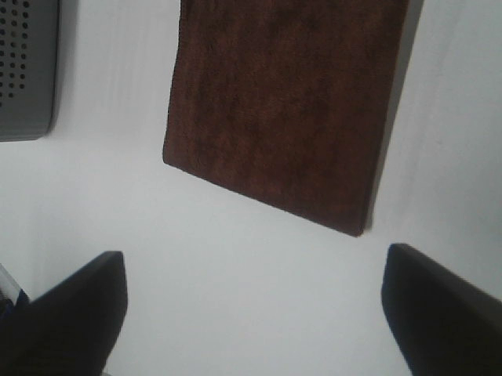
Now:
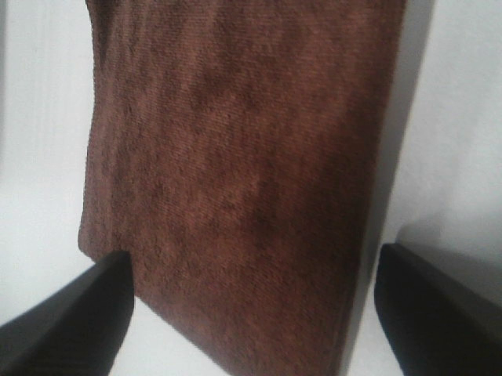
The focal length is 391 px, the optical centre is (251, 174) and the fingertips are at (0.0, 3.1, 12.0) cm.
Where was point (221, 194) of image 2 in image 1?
[288, 93]
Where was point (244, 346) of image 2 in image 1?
[306, 189]
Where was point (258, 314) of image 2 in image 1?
[317, 165]
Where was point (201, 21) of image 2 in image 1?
out of view
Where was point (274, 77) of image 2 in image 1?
[331, 6]
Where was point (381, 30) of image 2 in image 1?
out of view
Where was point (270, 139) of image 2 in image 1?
[327, 48]
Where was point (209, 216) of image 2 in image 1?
[279, 110]
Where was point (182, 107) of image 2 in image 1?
[258, 38]
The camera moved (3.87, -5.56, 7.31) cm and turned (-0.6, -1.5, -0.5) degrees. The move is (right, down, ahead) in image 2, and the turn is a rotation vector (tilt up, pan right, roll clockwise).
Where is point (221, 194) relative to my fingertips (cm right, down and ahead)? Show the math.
Same point in image 1: (288, 93)
Lens distortion: small
Without the rotation = (288, 93) rotated by (0.6, 1.5, 0.5) degrees = (299, 89)
Parallax in y = 89 - 194 = -105 px
Pixels from centre = 89 - 174 = -85 px
Depth = (focal length * move down - pixels from centre * move ahead) / parallax = (391 * (-5.56) - (-85) * 7.31) / (-105) = (-2173.96 - (-621.35)) / (-105) = -1552.61 / (-105) = 14.8 cm
Right of the camera = (x - centre x) * depth / focal length = (221 - 251) * 14.8 / 391 = -1.1 cm
Down from the camera = (y - centre y) * depth / focal length = (194 - 174) * 14.8 / 391 = 0.8 cm
Offset = (right, down, depth) - fingertips = (-1.1, 0.8, 14.8) - (0.0, 3.1, 12.0) = (-1.1, -2.3, 2.8) cm
Would the fingertips close on that exact spot? no
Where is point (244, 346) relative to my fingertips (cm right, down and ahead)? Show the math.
Same point in image 1: (306, 189)
Lens distortion: small
Without the rotation = (306, 189) rotated by (0.6, 1.5, 0.5) degrees = (316, 185)
Parallax in y = 185 - 346 = -161 px
Pixels from centre = 185 - 174 = 11 px
Depth = (focal length * move down - pixels from centre * move ahead) / parallax = (391 * (-5.56) - 11 * 7.31) / (-161) = (-2173.96 - 80.41) / (-161) = -2254.37 / (-161) = 14.0 cm
Right of the camera = (x - centre x) * depth / focal length = (244 - 251) * 14.0 / 391 = -0.3 cm
Down from the camera = (y - centre y) * depth / focal length = (346 - 174) * 14.0 / 391 = 6.2 cm
Offset = (right, down, depth) - fingertips = (-0.3, 6.2, 14.0) - (0.0, 3.1, 12.0) = (-0.3, 3.1, 2.0) cm
Would the fingertips close on that exact spot? no
